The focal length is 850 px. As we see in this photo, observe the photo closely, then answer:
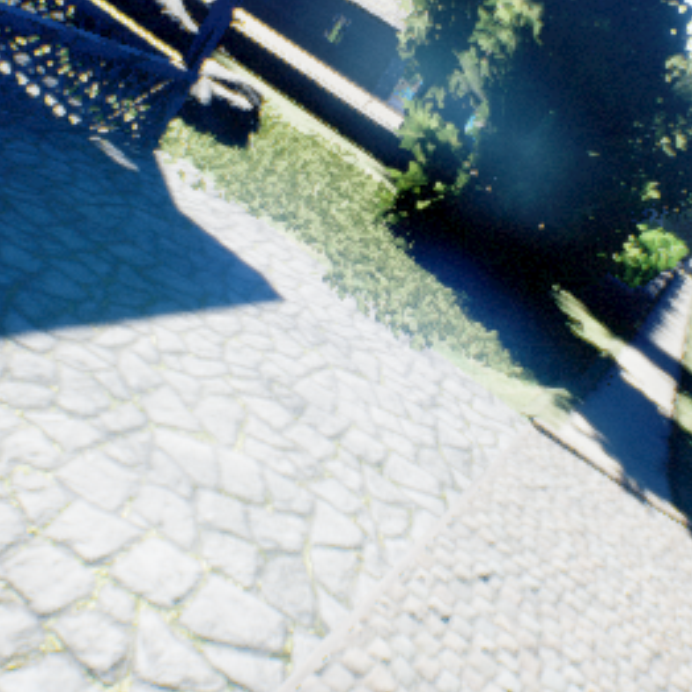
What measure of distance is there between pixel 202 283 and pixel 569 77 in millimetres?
8630

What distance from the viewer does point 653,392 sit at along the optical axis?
549 inches

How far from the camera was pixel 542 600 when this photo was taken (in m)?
5.90

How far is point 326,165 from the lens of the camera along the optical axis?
15301mm

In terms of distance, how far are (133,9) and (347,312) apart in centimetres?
627

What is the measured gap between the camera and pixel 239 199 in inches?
402

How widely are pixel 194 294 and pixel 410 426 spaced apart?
2110mm

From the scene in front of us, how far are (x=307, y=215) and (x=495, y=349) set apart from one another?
313cm

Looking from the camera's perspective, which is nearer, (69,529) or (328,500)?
(69,529)

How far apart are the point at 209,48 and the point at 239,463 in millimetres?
6096

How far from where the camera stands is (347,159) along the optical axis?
1798 centimetres

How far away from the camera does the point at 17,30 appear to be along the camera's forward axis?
7.45 meters

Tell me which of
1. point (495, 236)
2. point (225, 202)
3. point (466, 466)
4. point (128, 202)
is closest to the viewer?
point (466, 466)

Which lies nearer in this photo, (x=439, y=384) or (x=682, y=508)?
(x=439, y=384)

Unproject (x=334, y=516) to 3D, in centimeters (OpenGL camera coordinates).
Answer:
(-5, -98, -543)

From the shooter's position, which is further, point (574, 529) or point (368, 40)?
point (368, 40)

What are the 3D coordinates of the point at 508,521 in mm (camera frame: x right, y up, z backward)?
(1264, -1280, -6712)

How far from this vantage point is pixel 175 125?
11888 mm

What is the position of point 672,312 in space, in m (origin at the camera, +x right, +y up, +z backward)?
(10.96, 1.22, -27.74)

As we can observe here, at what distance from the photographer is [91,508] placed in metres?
4.30

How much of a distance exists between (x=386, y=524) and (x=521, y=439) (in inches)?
125

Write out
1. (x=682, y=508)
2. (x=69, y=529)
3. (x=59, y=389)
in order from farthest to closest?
(x=682, y=508)
(x=59, y=389)
(x=69, y=529)

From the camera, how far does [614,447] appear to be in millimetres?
9788
